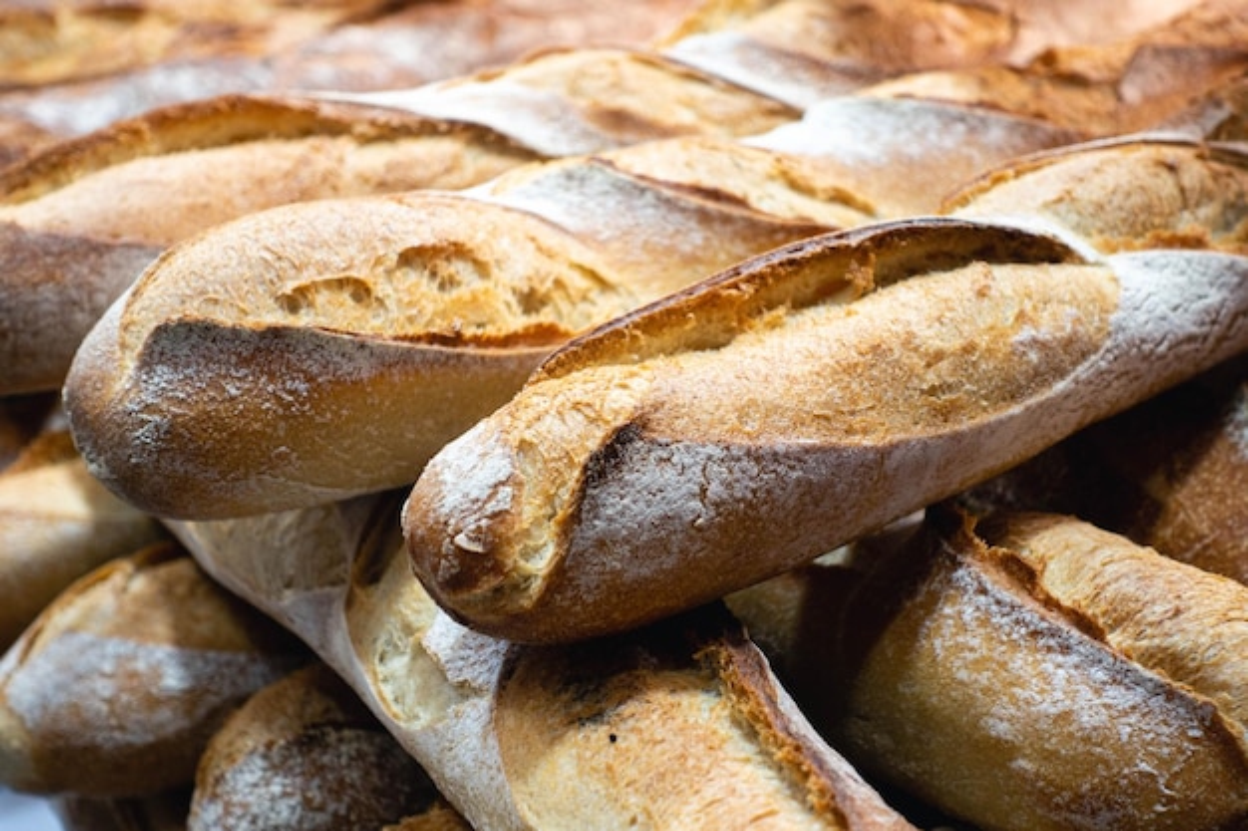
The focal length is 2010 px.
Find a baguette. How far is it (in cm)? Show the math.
Pixel: (441, 301)
Opposite edges: (74, 429), (1063, 134)
Size in the image = √((1063 − 74)² + (429 − 134)²) = 1032 px
Actual size ≈ 27.0 cm
Depth = focal length × actual size / size in the image = 2010 × 27.0 / 1032 = 52.6 cm
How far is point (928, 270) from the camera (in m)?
0.52
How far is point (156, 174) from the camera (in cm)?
61.3
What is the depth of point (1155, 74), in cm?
65.7
